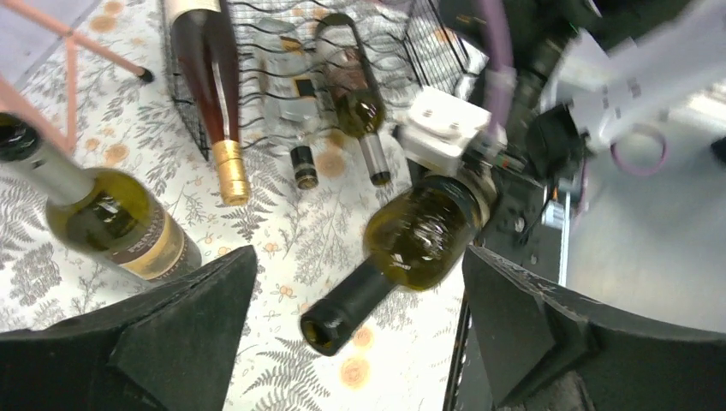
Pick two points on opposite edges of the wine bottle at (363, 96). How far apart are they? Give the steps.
Real span ≈ 6.7 cm
Edge pixels: (334, 106), (379, 92)
Apparent span = √((379 − 334)² + (106 − 92)²) = 47 px
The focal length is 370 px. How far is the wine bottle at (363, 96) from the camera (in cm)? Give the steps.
Depth = focal length × real span / apparent span = 370 × 6.7 / 47 = 52.7 cm
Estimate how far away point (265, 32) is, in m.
0.498
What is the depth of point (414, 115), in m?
0.241
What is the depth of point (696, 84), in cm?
37.4
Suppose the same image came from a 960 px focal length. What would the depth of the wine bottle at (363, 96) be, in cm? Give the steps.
Depth = focal length × real span / apparent span = 960 × 6.7 / 47 = 136.9 cm
